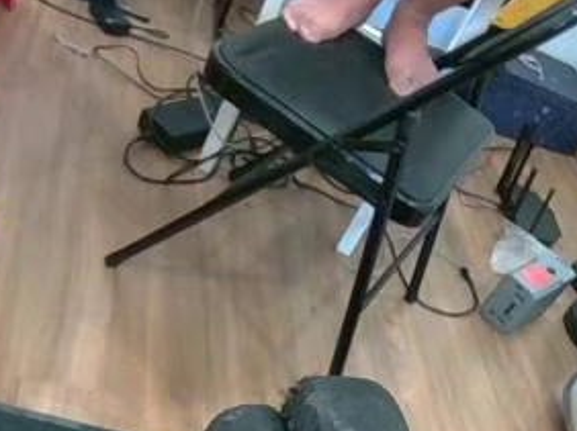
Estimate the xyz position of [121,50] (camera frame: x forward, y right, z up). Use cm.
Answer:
(181.4, -36.1, 35.8)

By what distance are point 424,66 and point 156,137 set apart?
547 millimetres

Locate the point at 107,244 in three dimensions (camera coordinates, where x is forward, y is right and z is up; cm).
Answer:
(131.9, -29.0, -4.6)

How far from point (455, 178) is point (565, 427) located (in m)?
0.59

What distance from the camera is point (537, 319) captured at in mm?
1713

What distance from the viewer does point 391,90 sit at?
126.7cm

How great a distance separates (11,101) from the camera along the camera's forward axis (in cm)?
150.3

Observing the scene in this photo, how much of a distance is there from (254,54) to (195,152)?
462 millimetres

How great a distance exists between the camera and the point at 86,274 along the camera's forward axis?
1246 millimetres

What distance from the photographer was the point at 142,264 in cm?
131.6

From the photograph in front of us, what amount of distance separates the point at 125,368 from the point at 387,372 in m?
0.47

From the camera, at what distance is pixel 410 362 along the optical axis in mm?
1437

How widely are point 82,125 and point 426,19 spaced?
2.153ft

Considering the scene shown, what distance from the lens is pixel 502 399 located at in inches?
57.78

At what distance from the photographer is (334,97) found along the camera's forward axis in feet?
3.85

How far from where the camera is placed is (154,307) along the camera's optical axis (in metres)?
1.25

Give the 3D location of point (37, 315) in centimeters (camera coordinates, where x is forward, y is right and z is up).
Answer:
(114.1, -35.2, -14.1)

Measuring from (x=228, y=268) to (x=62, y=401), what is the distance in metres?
0.43
